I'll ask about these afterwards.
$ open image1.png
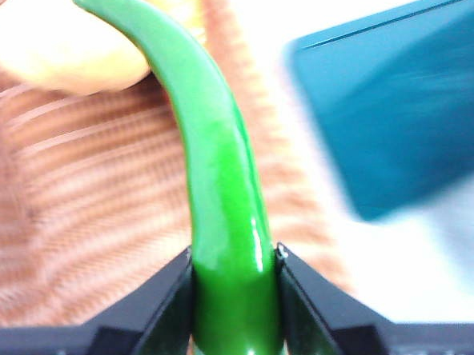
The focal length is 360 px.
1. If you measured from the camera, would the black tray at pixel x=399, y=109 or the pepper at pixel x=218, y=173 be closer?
The pepper.
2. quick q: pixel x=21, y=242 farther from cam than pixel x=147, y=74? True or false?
False.
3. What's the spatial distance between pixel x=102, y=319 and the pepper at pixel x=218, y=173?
2.1 inches.
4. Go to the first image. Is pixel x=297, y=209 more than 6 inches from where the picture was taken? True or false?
True.
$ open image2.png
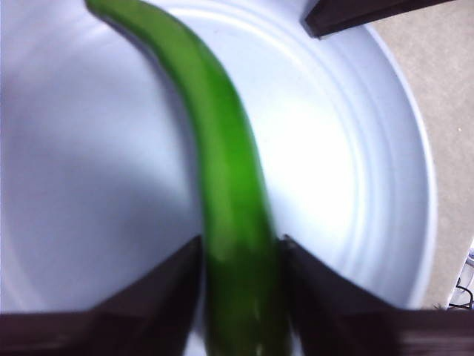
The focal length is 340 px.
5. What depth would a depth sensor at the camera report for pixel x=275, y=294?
4.5 inches.
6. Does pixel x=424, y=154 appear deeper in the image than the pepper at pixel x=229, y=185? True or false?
True.
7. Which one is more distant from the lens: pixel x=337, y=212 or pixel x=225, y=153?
Pixel x=337, y=212.
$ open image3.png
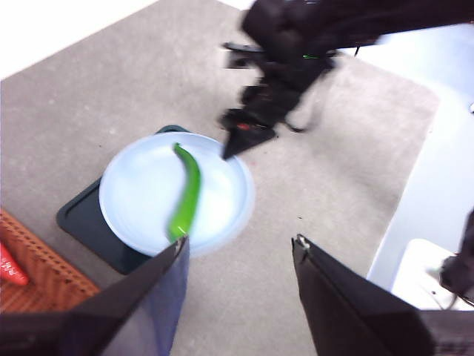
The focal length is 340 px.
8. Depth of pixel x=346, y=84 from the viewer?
30.9 inches.
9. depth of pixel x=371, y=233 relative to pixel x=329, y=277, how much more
17.7 inches.
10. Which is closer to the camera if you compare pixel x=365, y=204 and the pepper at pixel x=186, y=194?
The pepper at pixel x=186, y=194.
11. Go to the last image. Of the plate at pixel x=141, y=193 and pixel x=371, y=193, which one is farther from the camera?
Pixel x=371, y=193.
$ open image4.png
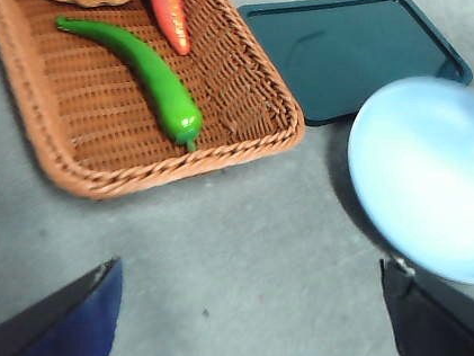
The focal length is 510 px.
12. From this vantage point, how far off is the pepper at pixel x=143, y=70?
16.1 inches.
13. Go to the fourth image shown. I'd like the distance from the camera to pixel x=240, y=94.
16.8 inches.
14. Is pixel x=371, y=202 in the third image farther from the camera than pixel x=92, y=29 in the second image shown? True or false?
True.
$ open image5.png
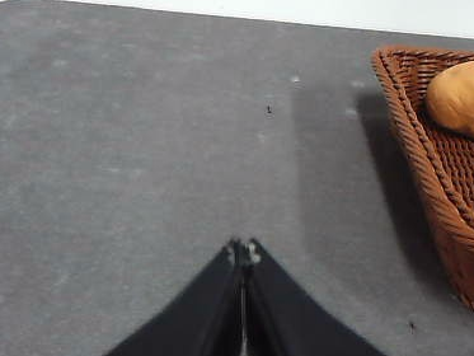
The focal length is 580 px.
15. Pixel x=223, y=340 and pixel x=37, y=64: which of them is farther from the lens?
Pixel x=37, y=64.
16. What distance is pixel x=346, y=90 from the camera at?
22.2 inches.
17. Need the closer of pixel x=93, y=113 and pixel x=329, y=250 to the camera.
Pixel x=329, y=250.
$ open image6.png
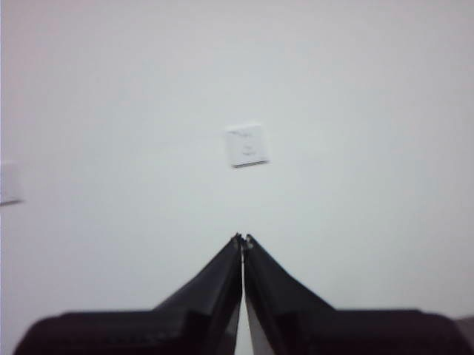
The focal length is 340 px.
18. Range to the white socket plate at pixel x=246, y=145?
31.7 inches.
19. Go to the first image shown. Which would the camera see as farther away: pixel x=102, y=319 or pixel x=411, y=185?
Pixel x=411, y=185.
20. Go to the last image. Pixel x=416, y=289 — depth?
32.2 inches.
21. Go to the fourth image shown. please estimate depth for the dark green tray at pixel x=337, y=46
21.9 inches.
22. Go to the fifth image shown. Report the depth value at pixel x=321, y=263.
13.4 inches.
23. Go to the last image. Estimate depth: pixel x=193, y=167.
31.6 inches.
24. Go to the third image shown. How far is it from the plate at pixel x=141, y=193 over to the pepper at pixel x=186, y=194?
2.4 inches.
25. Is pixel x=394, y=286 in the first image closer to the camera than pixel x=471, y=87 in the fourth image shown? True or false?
True.
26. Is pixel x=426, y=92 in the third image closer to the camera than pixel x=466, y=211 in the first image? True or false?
False.
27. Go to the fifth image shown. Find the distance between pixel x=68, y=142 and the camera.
17.0 inches.
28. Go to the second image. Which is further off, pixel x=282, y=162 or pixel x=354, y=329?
Pixel x=282, y=162.
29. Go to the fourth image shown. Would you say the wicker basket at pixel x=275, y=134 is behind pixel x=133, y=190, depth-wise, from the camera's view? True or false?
True.
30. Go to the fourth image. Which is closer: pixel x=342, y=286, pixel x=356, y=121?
Pixel x=342, y=286.
